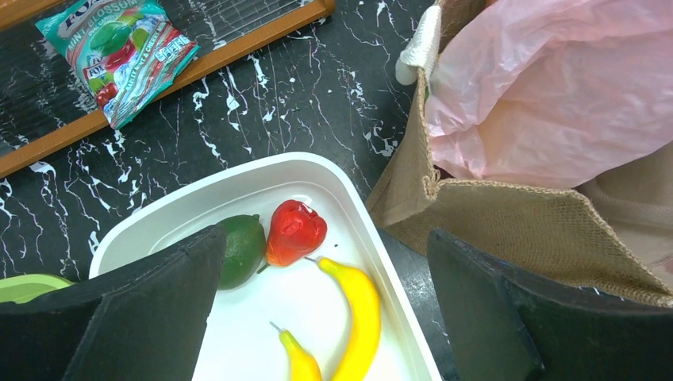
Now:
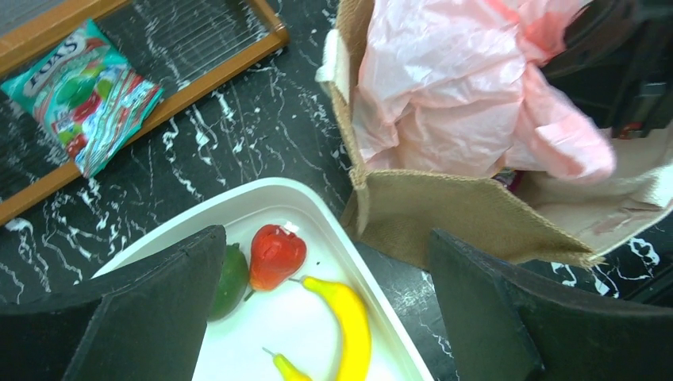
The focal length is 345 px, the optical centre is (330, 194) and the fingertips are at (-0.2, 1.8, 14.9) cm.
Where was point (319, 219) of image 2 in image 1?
[344, 201]
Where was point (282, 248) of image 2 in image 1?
[303, 226]
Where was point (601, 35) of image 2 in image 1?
out of view
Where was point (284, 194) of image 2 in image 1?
[311, 170]
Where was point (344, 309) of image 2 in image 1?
[357, 295]
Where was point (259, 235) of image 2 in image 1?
[280, 209]
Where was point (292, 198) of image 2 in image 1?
[319, 175]
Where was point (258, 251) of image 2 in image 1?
[278, 225]
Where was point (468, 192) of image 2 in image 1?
[538, 201]
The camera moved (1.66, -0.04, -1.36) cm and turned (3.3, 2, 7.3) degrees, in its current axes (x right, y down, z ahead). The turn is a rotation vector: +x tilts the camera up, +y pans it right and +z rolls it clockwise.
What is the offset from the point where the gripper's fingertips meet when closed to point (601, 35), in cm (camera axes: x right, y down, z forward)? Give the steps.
Same point in image 1: out of view, so can't triangulate
Estimated depth ≈ 18.1 cm
Right of the camera ≈ 14.5 cm
Down from the camera ≈ -8.5 cm
From the fingertips = (right, down, depth) - fingertips = (14.5, -8.5, 18.1) - (-0.2, 1.8, 14.9) = (14.7, -10.3, 3.2) cm
If I closed now, would that point be between the fingertips? no
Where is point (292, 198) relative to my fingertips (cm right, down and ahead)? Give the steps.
Same point in image 1: (319, 175)
Lens distortion: small
Without the rotation = (319, 175) rotated by (-3.3, -2, -7.3) degrees = (306, 197)
Shift in x = 306 - 292 = 14 px
Pixels from centre = 306 - 330 = -24 px
Depth = (focal length · move right - pixels from centre · move ahead) / shift = (345 · 1.66 - (-24) · (-1.36)) / 14 = (572.7 - 32.64) / 14 = 540.06 / 14 = 38.6 cm
Right of the camera = (x - centre x) · depth / focal length = (292 - 330) · 38.6 / 345 = -4.3 cm
Down from the camera = (y - centre y) · depth / focal length = (198 - 194) · 38.6 / 345 = 0.4 cm
From the fingertips = (right, down, depth) - fingertips = (-4.3, 0.4, 38.6) - (-0.2, 1.8, 14.9) = (-4.1, -1.4, 23.7) cm
If I closed now, would that point be between the fingertips? no
